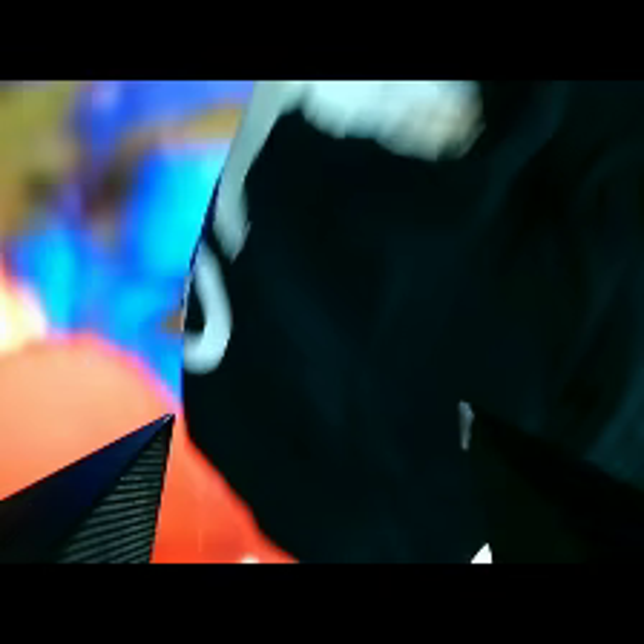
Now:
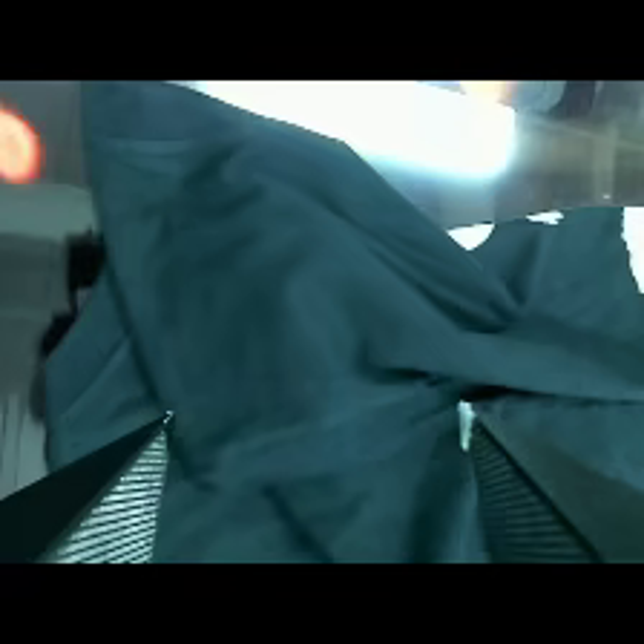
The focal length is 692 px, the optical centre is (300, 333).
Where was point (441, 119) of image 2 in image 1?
out of view
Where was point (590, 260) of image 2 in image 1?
out of view
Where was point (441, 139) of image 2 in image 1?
out of view
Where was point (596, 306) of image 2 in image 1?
out of view
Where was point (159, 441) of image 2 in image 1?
on the gripper
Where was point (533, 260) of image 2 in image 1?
out of view
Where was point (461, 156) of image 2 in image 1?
out of view
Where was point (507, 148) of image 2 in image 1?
out of view
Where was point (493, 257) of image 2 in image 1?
out of view
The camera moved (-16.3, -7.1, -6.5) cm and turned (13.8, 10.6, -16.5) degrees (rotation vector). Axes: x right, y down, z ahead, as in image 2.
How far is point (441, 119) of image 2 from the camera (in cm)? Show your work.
Same point in image 1: out of view, so can't triangulate
Depth by eye ≈ 33.6 cm
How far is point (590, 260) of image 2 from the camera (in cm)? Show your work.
Same point in image 1: out of view, so can't triangulate
Depth by eye ≈ 36.4 cm
